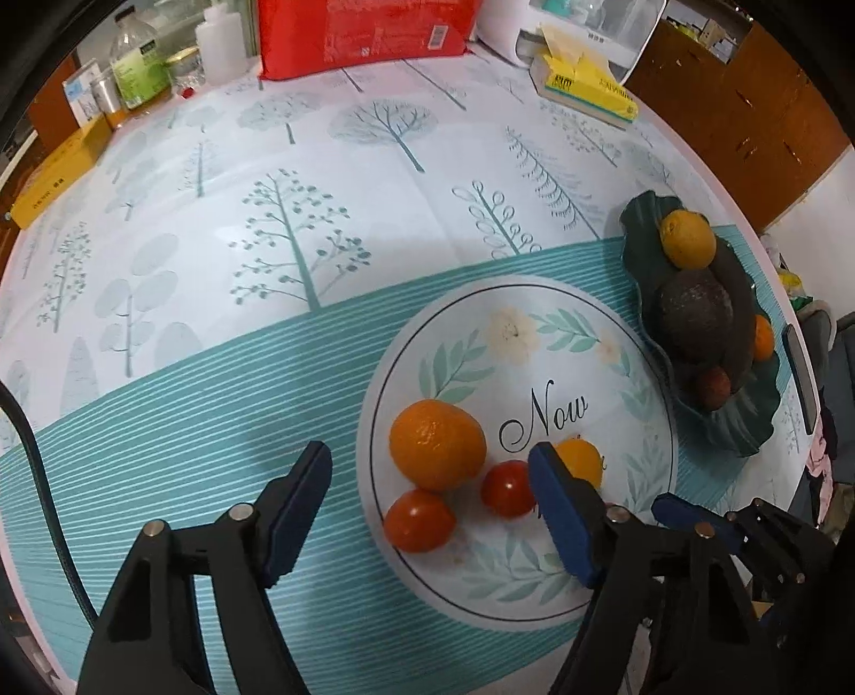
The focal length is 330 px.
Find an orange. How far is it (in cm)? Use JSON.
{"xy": [437, 445], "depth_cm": 11.8}
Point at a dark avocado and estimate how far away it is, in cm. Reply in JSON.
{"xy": [693, 307], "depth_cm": 14.1}
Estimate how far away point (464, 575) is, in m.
0.134
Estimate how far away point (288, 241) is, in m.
0.176
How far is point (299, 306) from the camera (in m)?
0.165
